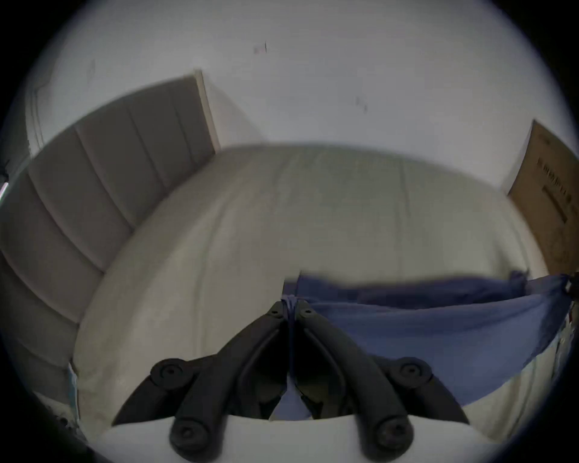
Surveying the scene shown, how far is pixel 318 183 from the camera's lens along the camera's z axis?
33.2 centimetres

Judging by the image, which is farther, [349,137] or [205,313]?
[349,137]

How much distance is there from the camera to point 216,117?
57.1 cm

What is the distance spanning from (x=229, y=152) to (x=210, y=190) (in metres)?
0.223

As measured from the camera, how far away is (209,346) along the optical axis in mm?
152

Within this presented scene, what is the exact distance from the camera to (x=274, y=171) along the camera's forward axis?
37.9 cm

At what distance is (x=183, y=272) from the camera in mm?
219

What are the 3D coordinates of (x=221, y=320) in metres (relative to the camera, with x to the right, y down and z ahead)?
(-0.080, 0.103, 0.173)

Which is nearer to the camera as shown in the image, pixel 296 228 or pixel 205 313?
pixel 205 313

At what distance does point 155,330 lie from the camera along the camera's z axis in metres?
0.161

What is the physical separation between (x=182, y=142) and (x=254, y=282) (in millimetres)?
548

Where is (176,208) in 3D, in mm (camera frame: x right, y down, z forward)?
(-253, -54, 329)

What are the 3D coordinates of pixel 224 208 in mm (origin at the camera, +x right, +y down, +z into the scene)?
(-123, -44, 305)

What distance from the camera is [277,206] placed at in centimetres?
29.5

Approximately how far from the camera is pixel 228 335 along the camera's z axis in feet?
0.530

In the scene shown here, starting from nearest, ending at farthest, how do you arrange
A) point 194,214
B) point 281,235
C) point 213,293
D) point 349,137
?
point 213,293 → point 281,235 → point 194,214 → point 349,137

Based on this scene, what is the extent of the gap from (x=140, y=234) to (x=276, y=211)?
31.5 centimetres

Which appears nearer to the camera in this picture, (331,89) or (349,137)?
(331,89)

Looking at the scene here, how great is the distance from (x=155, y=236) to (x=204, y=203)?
12.6 centimetres

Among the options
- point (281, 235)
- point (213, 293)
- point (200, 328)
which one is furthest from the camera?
point (281, 235)

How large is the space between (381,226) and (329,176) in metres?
0.160

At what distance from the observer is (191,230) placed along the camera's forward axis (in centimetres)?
27.6

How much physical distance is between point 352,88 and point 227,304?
657 millimetres
